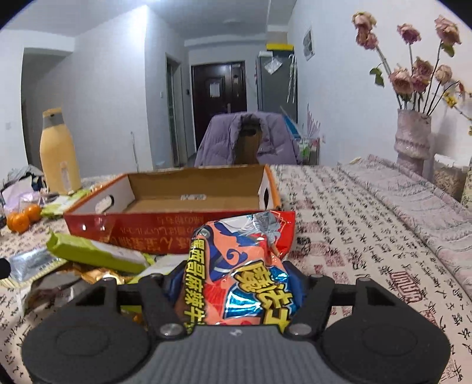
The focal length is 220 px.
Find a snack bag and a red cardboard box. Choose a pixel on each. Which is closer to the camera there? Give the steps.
Snack bag: at (236, 280), depth ≈ 11.5 cm
Red cardboard box: at (125, 206), depth ≈ 45.1 cm
Compare the depths: 11.5 < 45.1
Answer: snack bag
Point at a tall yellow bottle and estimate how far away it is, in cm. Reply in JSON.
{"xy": [56, 146], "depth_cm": 51.0}
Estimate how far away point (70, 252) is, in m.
0.183
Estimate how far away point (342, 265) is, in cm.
25.5
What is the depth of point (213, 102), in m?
4.334
